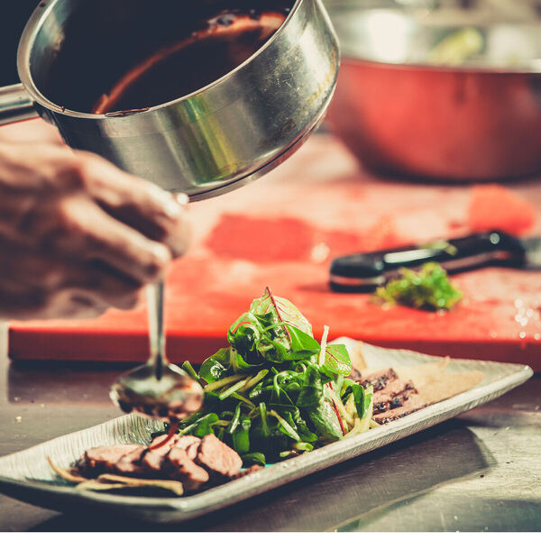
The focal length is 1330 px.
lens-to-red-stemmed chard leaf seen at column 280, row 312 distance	77.8 centimetres.
